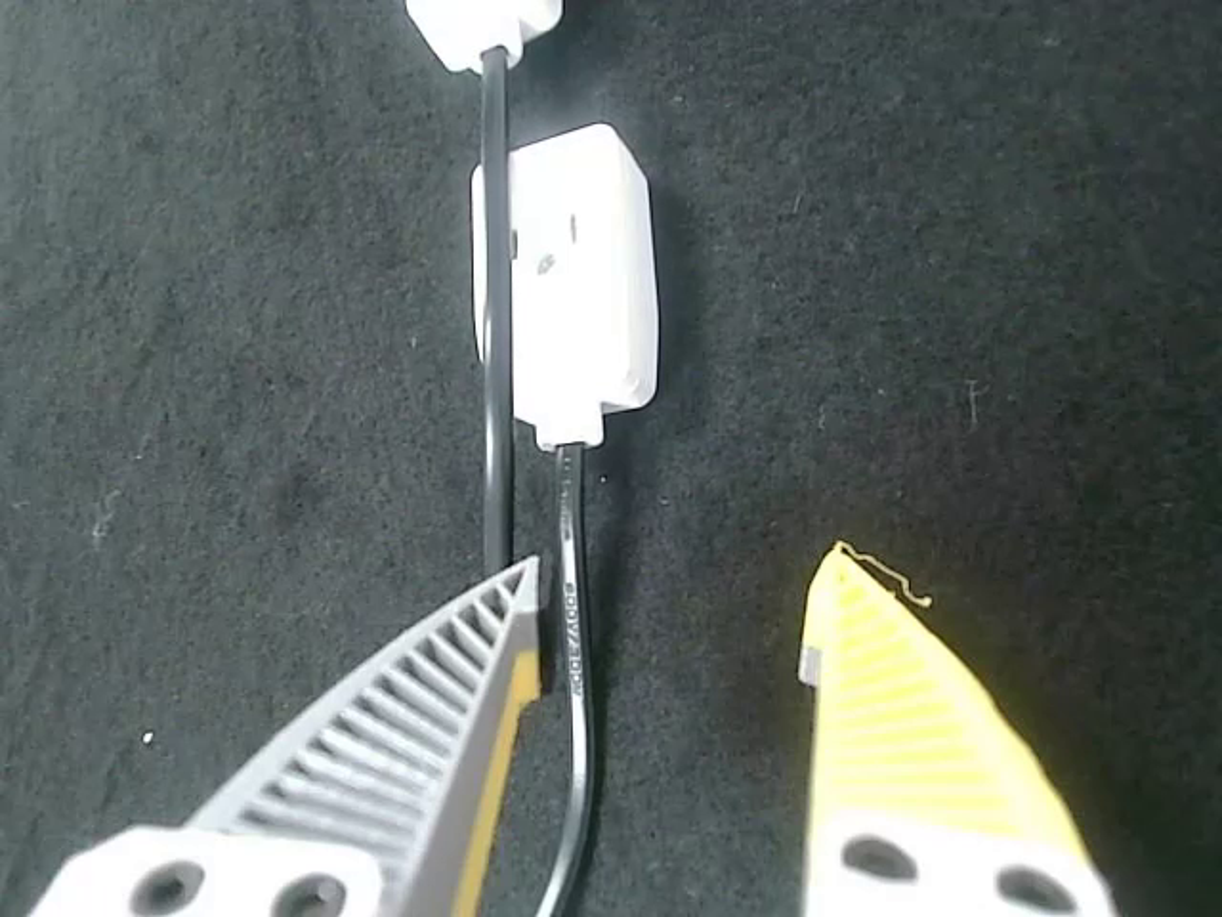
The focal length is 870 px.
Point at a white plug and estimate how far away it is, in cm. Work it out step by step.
Position in the image: (579, 191)
Edges: (582, 131), (587, 444)
Apparent size = √((587 − 582)² + (444 − 131)²) = 313 px
Physical size ≈ 5.6 cm
Distance from the camera = focal length × physical size / apparent size = 870 × 5.6 / 313 = 15.6 cm
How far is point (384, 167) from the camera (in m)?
0.198
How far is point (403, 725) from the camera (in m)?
0.093
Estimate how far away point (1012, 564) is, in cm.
13.4
